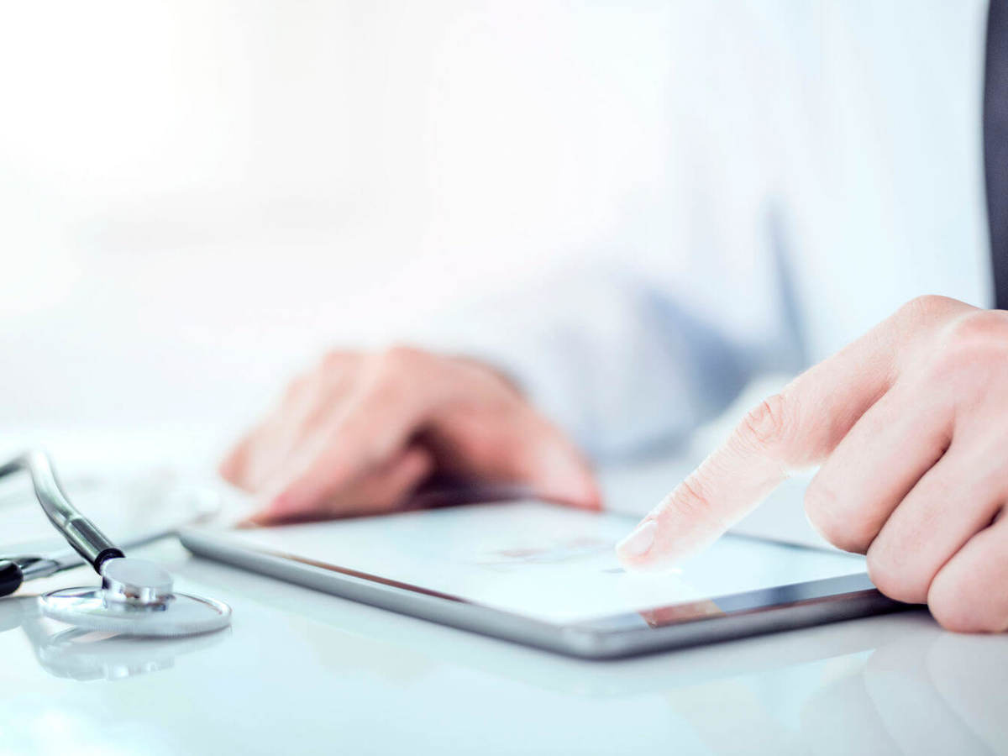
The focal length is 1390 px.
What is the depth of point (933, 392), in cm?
33.9
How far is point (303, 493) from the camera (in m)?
0.52
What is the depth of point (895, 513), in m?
0.34
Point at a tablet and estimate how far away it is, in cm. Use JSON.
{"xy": [553, 576], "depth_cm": 35.2}
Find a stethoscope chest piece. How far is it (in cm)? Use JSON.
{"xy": [135, 604], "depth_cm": 33.2}
